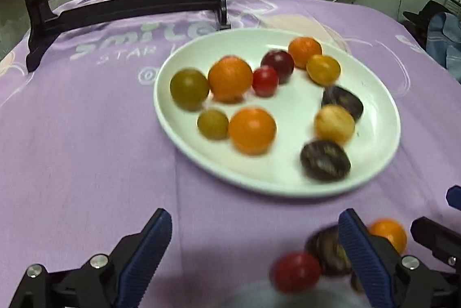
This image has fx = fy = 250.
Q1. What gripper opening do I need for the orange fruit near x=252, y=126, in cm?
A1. around 3.8 centimeters

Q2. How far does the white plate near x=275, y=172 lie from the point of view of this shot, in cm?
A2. around 20.4 centimeters

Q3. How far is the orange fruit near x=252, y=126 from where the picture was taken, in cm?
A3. around 19.5 centimeters

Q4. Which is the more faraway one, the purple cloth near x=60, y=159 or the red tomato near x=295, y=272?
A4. the purple cloth

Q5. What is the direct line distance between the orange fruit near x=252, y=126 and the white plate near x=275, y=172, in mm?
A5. around 42 millimeters

